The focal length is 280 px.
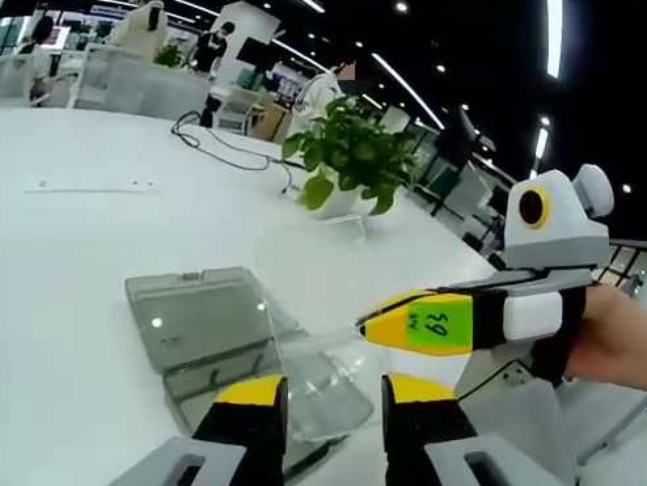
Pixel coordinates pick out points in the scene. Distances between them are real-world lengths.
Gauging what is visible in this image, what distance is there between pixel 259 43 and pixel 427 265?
3.63m

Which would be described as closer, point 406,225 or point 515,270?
point 515,270

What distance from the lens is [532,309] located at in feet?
0.31

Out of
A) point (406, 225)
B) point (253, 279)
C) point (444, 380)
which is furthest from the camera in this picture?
point (406, 225)

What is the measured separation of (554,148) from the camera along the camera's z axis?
10.098ft

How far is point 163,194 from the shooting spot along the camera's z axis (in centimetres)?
44.6

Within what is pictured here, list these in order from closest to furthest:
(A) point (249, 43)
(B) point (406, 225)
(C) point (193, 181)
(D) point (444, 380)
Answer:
(D) point (444, 380)
(C) point (193, 181)
(B) point (406, 225)
(A) point (249, 43)

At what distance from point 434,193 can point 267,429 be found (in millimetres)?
2137

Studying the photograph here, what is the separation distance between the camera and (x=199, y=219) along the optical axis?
1.459ft

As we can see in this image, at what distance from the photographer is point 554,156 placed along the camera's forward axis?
322.4cm

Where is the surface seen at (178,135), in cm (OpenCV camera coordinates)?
(-45.7, -34.2, 73.8)

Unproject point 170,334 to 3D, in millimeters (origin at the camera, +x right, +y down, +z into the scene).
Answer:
(-140, 82, 214)

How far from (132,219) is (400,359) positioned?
46.3cm

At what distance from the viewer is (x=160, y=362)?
0.18 metres

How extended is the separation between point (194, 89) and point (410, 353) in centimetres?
120.5

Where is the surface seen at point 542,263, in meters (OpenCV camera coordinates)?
(0.139, 0.012, 0.135)

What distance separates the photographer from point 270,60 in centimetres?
315.5

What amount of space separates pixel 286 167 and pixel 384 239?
44.8 cm

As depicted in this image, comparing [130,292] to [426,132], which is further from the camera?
[426,132]

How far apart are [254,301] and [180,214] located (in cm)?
23.3

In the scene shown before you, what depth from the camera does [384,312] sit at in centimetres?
11.7

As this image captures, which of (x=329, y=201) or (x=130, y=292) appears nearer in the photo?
(x=130, y=292)

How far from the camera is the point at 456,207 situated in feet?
16.80
